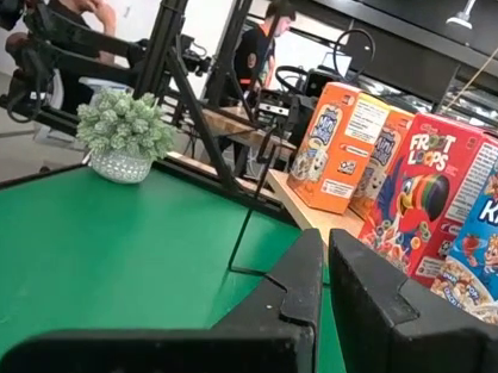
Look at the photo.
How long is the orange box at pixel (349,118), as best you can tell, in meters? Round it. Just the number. 0.12
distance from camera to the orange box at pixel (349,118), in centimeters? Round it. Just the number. 36
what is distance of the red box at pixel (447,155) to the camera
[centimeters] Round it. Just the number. 27
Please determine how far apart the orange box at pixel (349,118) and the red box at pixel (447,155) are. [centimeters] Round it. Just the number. 12
